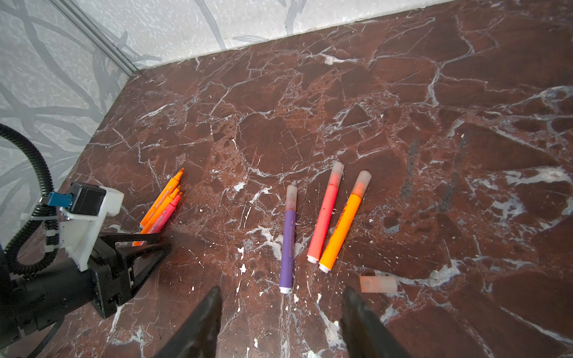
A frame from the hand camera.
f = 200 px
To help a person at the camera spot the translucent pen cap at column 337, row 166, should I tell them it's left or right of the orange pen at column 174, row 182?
Right
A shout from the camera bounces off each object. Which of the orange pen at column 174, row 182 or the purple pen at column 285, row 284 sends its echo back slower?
The orange pen
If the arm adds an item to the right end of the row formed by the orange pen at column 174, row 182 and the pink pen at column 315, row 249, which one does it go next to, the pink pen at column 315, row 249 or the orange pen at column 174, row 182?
The pink pen
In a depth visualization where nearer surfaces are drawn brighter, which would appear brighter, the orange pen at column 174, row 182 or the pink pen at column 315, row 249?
The pink pen
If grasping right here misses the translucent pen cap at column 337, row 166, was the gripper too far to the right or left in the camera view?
Left
